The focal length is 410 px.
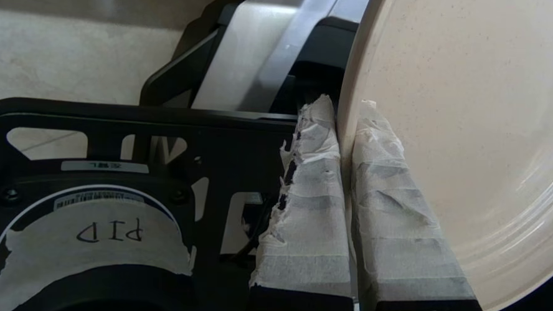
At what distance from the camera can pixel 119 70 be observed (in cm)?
64.8

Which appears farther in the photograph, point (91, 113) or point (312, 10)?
point (312, 10)

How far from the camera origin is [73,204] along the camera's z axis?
194mm

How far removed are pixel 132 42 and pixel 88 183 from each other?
492 millimetres

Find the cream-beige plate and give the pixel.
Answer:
[530, 96]

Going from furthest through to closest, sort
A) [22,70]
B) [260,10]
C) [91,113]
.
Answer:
[22,70], [260,10], [91,113]

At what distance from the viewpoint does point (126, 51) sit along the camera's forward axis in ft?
2.087

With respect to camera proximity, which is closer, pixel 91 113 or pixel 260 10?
pixel 91 113

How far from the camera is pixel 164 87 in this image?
0.459 metres

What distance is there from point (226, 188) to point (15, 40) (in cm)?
51.0

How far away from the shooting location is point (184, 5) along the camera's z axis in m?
0.629

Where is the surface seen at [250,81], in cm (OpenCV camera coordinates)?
(-2.9, -8.4, 46.1)

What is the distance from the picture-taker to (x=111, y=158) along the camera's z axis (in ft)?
0.701

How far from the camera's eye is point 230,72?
44.9 cm

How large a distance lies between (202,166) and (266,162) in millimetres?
37

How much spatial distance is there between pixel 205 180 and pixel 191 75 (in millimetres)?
240

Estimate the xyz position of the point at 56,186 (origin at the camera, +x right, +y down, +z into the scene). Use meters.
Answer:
(-0.100, 0.014, 0.194)

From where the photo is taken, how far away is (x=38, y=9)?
570 millimetres
